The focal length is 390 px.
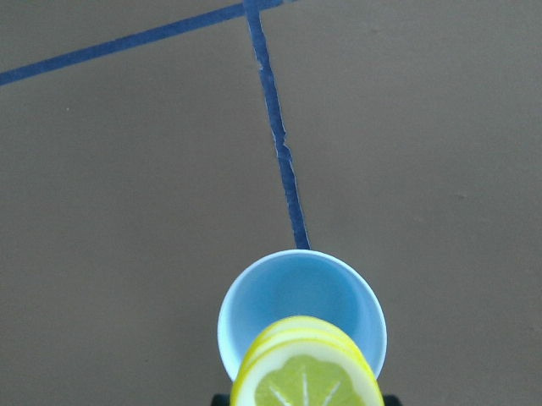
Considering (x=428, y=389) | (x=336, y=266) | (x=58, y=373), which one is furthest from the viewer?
(x=58, y=373)

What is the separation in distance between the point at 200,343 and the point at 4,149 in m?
0.21

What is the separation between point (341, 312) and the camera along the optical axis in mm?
235

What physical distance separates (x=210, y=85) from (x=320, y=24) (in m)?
0.09

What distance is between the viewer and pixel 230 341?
0.19 meters

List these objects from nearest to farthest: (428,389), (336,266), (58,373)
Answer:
1. (336,266)
2. (428,389)
3. (58,373)

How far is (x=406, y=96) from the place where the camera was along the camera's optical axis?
26.2 cm

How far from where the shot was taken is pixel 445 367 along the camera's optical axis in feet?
0.82

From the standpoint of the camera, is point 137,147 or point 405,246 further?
point 137,147

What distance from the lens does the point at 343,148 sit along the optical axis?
266 millimetres

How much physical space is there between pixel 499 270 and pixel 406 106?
4.77 inches

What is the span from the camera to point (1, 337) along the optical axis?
0.29 metres

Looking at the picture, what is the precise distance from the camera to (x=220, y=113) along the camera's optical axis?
0.28 metres

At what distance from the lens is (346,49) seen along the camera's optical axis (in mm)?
269

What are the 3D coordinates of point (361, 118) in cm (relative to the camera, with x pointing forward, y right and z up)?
(26.5, 6.0, 5.6)

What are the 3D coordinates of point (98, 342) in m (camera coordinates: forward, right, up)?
(0.280, -0.124, -0.101)

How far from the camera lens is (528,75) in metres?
0.25

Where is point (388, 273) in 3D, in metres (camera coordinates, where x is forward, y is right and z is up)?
(0.257, 0.076, -0.047)

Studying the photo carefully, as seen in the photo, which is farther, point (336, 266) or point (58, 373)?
point (58, 373)

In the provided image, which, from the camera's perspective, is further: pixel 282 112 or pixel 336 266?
pixel 282 112

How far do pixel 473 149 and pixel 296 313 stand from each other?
0.16 m

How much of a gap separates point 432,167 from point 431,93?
4.9cm

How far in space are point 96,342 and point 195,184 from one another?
0.440 ft
